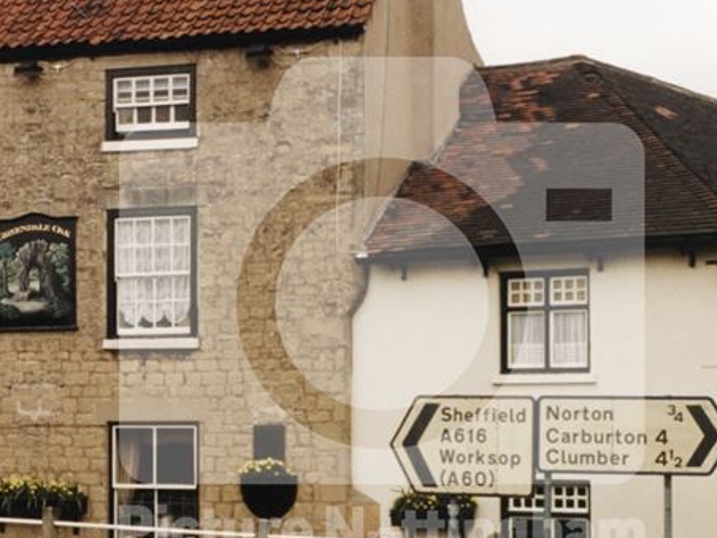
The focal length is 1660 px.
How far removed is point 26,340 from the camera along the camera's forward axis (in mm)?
26996

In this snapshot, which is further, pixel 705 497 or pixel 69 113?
pixel 69 113

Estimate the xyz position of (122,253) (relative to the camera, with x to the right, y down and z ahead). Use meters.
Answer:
(-3.77, -0.25, 26.65)

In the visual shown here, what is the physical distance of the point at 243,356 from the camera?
25.5 m

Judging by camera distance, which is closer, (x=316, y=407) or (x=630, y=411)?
(x=630, y=411)

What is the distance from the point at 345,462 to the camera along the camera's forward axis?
81.7 ft

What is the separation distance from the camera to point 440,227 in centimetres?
2504

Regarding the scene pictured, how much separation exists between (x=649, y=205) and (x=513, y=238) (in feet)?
6.56

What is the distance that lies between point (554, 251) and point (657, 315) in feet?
5.76

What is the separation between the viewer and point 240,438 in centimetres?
2555

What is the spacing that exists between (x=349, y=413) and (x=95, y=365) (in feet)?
14.3

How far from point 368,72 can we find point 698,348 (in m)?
6.70

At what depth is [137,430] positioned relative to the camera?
26.4 meters

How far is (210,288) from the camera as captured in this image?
25881mm

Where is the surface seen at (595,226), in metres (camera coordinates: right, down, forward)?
(3.38, -0.61, 23.67)

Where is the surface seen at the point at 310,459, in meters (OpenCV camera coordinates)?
(-0.73, 2.88, 25.04)

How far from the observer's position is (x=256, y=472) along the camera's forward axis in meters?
25.0

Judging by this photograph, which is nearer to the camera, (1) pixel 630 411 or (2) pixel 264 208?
(1) pixel 630 411

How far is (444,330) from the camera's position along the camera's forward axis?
81.0ft

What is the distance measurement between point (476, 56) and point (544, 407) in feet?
36.2

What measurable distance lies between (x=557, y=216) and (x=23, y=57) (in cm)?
929
